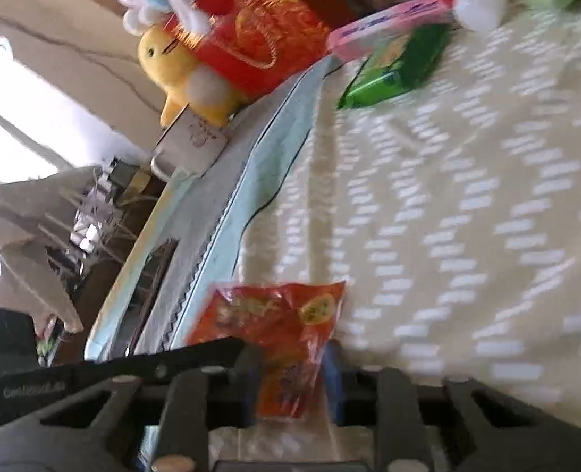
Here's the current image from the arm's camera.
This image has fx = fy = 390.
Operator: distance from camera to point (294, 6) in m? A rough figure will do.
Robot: roughly 0.42 m
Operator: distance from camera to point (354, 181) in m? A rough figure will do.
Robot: roughly 0.23 m
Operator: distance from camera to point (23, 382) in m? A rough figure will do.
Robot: roughly 0.12 m
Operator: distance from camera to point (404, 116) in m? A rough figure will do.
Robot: roughly 0.22 m
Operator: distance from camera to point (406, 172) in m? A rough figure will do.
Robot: roughly 0.20 m
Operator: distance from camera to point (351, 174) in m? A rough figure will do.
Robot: roughly 0.24 m
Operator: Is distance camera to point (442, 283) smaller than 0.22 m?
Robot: yes
